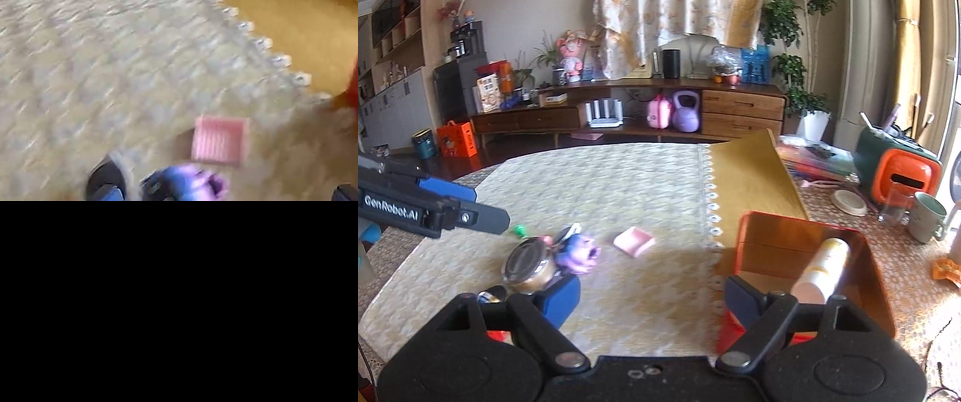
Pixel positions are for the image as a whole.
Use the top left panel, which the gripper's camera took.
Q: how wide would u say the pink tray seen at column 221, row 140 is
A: 0.047 m
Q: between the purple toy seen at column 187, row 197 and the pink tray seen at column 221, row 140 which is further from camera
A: The pink tray
